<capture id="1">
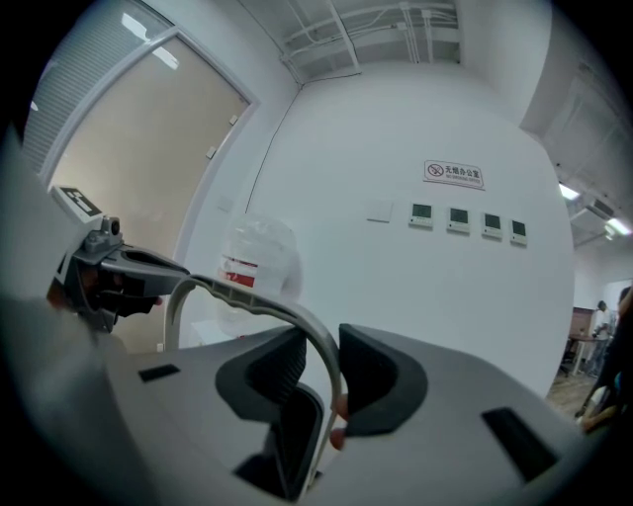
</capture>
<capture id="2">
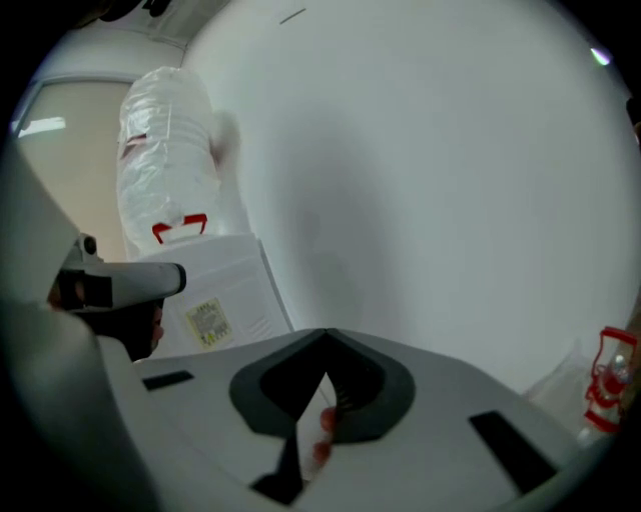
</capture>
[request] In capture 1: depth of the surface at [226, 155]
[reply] 86.4 cm
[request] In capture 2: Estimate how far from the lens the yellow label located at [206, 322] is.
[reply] 19.2 cm
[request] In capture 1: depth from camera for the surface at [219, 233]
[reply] 92.6 cm
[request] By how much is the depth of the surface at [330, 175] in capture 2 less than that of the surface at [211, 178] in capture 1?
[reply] 59.8 cm
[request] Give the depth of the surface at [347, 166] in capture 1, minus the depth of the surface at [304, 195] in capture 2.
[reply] 39.8 cm
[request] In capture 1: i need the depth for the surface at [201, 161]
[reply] 75.5 cm
